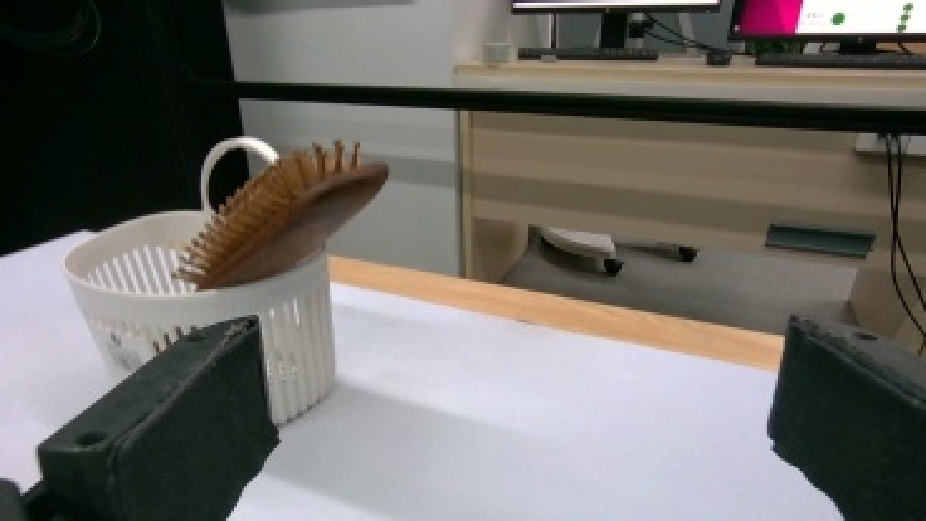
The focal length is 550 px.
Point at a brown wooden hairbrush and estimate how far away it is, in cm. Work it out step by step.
Position in the image: (278, 220)
Opposite edges: (247, 184), (309, 254)
Apparent span = √((309 − 247)² + (254 − 184)²) = 94 px
Physical span ≈ 4.5 cm
Depth = focal length × physical span / apparent span = 550 × 4.5 / 94 = 26.3 cm
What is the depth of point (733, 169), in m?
1.276
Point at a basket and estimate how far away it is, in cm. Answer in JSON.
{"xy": [142, 308], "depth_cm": 27.4}
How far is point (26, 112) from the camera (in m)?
1.293
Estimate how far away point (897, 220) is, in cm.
118.4
